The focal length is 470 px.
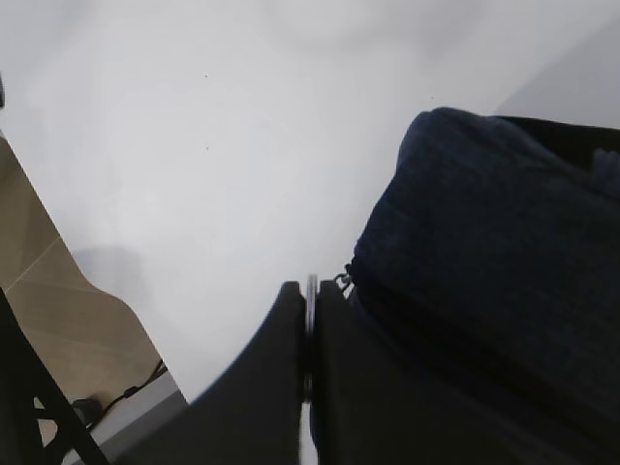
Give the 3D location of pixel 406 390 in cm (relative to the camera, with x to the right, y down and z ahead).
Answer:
(1.4, 2.7, 7.3)

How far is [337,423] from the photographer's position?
6.5 cm

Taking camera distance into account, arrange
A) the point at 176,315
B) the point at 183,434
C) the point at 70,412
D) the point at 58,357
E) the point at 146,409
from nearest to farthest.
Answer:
the point at 183,434
the point at 176,315
the point at 70,412
the point at 146,409
the point at 58,357

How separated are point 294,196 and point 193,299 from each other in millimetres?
117

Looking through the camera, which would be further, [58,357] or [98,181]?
[58,357]

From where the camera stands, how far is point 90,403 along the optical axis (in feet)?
4.596

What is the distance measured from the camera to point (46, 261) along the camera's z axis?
1.532 m

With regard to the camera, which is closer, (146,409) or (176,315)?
(176,315)

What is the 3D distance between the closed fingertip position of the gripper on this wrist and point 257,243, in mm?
242

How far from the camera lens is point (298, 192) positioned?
35.2 centimetres

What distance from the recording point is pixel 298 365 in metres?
0.088

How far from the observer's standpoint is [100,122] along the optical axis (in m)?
0.433

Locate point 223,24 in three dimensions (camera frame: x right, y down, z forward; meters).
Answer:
(-0.073, -0.157, 0.395)

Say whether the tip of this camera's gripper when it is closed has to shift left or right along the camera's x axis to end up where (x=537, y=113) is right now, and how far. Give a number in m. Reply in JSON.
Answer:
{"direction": "right", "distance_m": 0.140}

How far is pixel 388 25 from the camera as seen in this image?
34.0 cm

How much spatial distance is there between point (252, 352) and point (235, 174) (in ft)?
0.979

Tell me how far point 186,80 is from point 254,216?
5.33 inches

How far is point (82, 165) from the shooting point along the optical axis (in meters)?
0.436

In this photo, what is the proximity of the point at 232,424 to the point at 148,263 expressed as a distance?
0.354m

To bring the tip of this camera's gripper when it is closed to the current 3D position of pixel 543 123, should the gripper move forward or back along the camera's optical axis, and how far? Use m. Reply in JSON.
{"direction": "forward", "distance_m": 0.174}

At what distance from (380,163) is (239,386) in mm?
271

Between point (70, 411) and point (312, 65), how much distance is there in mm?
410

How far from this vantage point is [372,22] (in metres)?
0.345

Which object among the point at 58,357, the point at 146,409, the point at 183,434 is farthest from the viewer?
the point at 58,357

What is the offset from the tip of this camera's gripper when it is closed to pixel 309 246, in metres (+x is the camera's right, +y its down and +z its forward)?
(-0.001, -0.003, 0.223)

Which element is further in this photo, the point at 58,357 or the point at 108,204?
the point at 58,357

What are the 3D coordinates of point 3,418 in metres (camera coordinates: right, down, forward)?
(-0.274, 0.180, 0.423)
